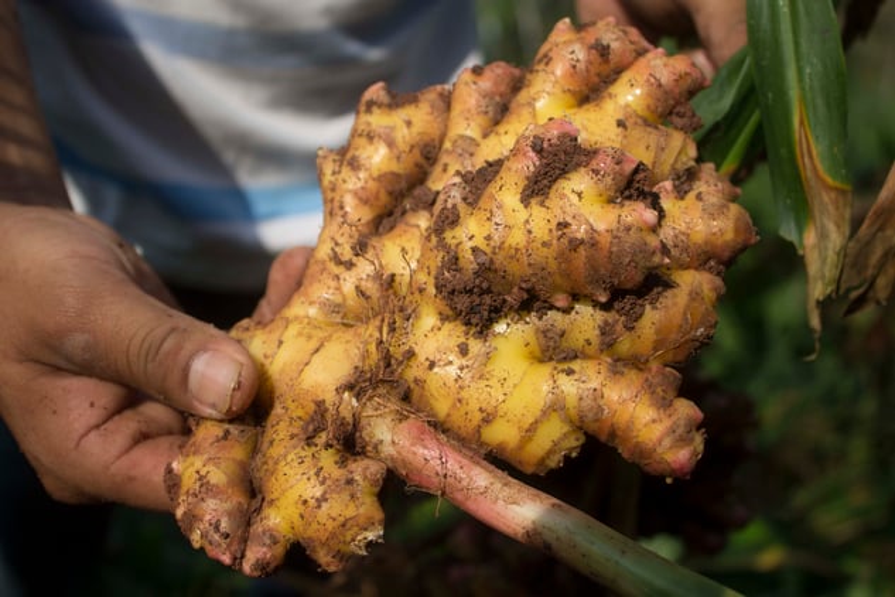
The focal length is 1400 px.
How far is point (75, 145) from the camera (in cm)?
60.3
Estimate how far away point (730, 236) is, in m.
0.424
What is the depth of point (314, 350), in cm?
45.3
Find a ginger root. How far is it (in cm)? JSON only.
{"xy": [481, 296], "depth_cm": 42.7}
